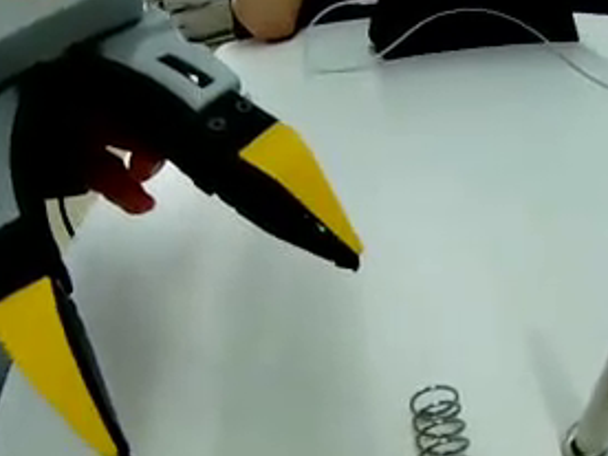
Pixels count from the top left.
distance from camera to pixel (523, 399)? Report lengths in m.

0.128 m

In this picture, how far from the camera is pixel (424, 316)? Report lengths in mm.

167 mm

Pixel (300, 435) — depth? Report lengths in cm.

14.0 cm

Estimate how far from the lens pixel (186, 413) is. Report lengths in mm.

157 mm

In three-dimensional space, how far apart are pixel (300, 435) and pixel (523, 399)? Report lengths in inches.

2.9 in

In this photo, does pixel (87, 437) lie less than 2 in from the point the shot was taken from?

No

